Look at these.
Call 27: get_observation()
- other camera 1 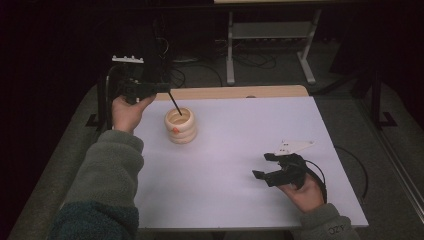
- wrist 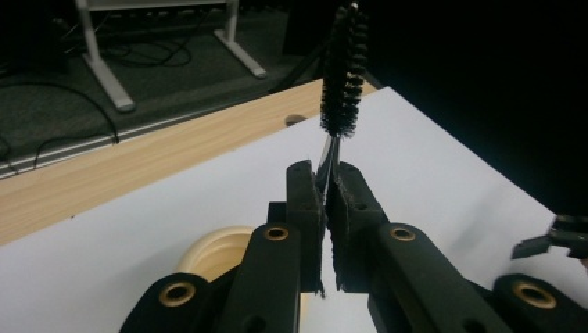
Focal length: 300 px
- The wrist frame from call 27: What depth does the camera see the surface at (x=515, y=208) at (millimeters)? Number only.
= 497
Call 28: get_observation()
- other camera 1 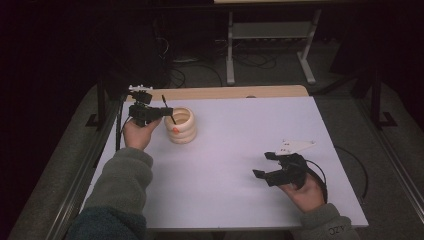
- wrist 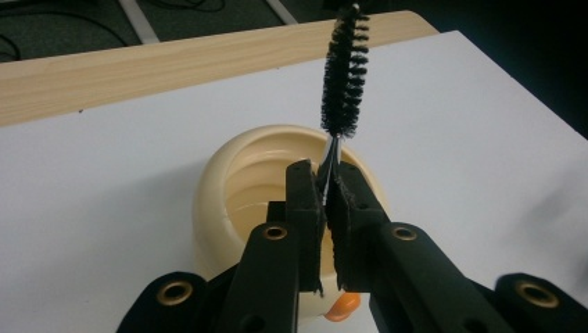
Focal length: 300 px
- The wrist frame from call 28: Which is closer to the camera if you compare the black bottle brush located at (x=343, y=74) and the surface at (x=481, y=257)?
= black bottle brush located at (x=343, y=74)
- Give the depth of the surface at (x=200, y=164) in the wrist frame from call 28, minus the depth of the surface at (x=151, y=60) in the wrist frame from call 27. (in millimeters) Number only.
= -1274
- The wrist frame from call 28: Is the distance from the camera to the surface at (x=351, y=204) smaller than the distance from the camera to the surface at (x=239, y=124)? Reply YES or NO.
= YES
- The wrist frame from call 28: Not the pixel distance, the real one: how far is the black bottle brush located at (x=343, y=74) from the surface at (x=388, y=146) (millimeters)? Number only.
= 255
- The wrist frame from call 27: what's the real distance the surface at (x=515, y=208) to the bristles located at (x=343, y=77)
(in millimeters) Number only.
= 549
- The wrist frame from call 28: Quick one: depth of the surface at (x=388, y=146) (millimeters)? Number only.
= 327
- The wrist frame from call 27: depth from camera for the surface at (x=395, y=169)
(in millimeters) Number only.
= 482
